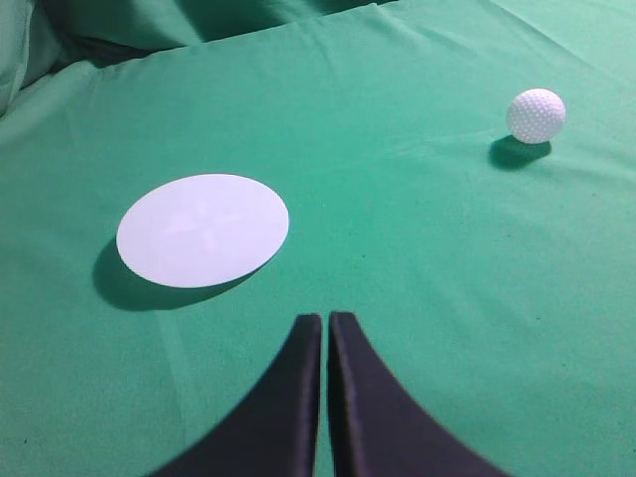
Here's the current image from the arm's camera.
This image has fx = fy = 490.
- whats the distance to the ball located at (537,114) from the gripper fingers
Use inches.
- ~11.8 in
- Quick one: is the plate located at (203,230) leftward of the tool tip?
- yes
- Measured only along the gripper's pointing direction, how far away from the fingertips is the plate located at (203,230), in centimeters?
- ~22.0 cm
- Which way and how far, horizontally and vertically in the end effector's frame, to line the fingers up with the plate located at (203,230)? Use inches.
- left 3.4 in and down 2.2 in
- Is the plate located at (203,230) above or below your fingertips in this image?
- above
